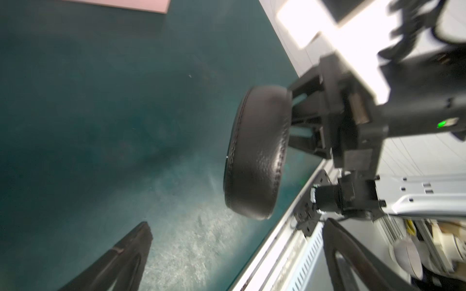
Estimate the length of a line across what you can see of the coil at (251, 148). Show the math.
Actual span ≈ 3.9 cm
Edges: (228, 144), (285, 156)
Span in pixels = √((285 − 228)² + (156 − 144)²) = 58 px
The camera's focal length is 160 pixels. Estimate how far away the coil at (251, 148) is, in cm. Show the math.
Depth = focal length × actual span ÷ span in pixels = 160 × 3.9 ÷ 58 = 10.8 cm
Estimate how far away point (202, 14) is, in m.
0.399
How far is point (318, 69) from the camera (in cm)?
15.0
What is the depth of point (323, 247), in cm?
9.0
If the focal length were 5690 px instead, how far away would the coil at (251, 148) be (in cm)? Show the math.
Depth = focal length × actual span ÷ span in pixels = 5690 × 3.9 ÷ 58 = 382.6 cm
